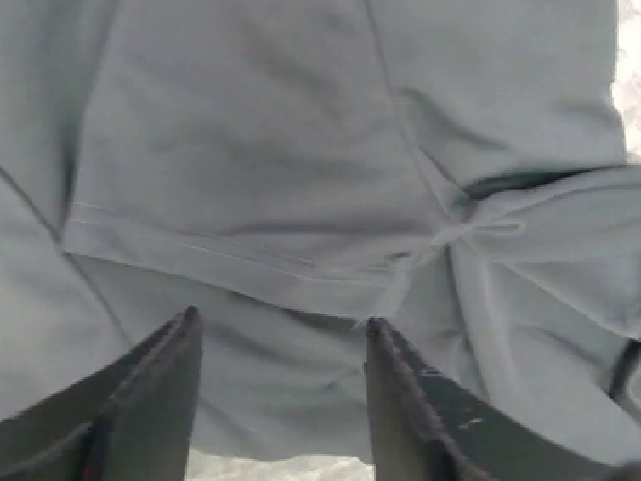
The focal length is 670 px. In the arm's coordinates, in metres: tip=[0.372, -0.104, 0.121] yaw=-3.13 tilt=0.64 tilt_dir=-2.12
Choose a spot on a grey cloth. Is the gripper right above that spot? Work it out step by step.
Grey cloth: pixel (279, 85)
Going straight down, the gripper lands at: (186, 201)
Gap right in the image ≈ 0.035 m
Gap up in the image ≈ 0.041 m
Image right, in the arm's axes = (cos(yaw), sin(yaw)) = (cos(-3.13), sin(-3.13)) = (-1.000, -0.012)
Image up, in the arm's axes = (-sin(yaw), cos(yaw)) = (0.012, -1.000)
Move = gap right · image right + gap up · image up = 0.035 · (-1.000, -0.012) + 0.041 · (0.012, -1.000) = (-0.035, -0.041) m
New position = tip + move = (0.372, -0.104) + (-0.035, -0.041) = (0.337, -0.145) m
Length of the move = √((-0.035)² + (-0.041)²) = 0.054 m
Lined up (within 0.02 m)? 0.054 ≥ 0.02, so no
